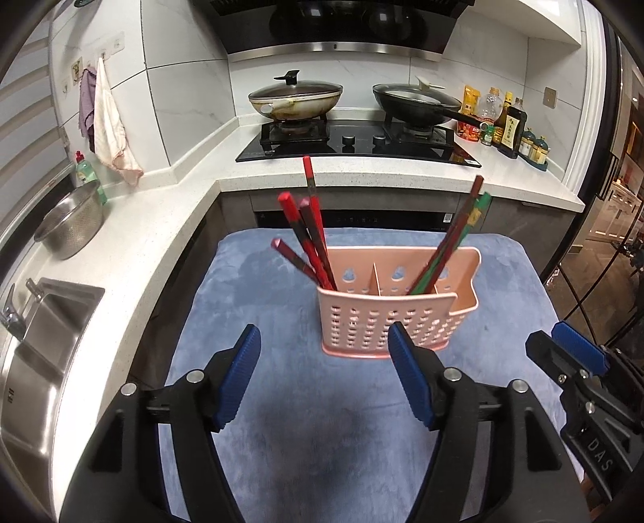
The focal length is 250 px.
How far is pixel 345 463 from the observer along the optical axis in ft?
0.710

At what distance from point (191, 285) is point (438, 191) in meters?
0.658

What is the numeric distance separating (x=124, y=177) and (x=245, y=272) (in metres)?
0.536

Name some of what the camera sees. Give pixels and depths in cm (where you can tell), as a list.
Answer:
- steel colander (72,222)
- lidded wok (295,99): 60.0 cm
- sink (44,342)
- black pan (417,106): 60.4 cm
- blue mat (323,423): 25.4 cm
- pink utensil caddy (396,311): 23.2 cm

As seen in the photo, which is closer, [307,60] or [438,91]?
[438,91]

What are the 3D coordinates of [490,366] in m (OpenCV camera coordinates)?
(0.248, 0.156, 0.280)

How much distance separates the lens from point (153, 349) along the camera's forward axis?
349 millimetres

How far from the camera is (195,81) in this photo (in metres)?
0.579

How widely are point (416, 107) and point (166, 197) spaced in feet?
2.493

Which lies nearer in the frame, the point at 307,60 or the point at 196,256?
the point at 196,256

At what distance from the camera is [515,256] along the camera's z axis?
0.427 m

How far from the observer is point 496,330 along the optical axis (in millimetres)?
319

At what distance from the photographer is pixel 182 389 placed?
6.5cm

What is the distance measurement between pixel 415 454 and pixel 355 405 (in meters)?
0.104

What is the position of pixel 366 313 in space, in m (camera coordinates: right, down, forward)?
(0.042, 0.051, 0.234)

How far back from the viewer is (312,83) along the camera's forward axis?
670mm

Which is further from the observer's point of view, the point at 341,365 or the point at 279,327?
the point at 279,327

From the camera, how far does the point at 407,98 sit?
599 millimetres
